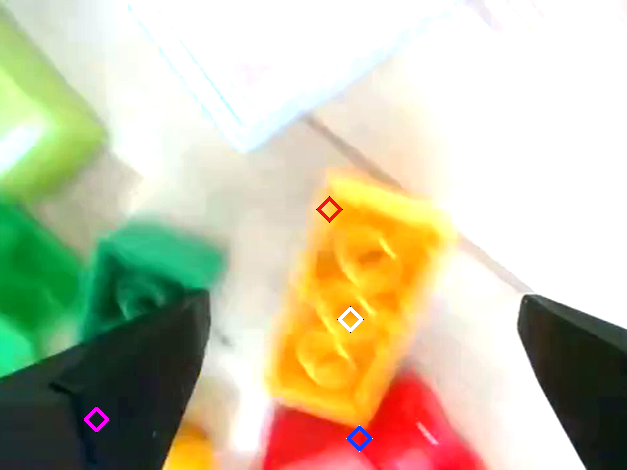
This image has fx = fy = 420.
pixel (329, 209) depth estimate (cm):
10
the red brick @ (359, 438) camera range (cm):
12
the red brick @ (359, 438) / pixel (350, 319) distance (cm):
4
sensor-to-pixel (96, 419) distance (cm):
6
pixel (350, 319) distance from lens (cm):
11
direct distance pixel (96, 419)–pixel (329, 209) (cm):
6
